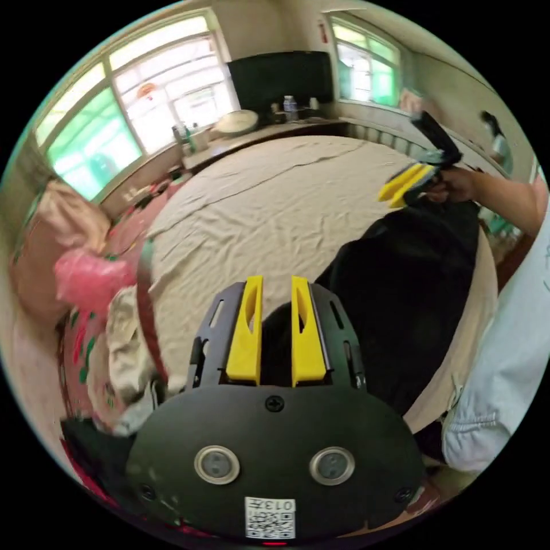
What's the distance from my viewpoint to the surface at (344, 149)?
69.4 cm
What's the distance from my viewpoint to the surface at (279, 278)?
35.6 cm
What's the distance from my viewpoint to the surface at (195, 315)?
34.4 cm
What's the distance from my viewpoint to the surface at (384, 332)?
23.4 cm
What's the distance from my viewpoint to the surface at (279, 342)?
24.8 cm
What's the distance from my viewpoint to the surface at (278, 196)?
51.3 cm
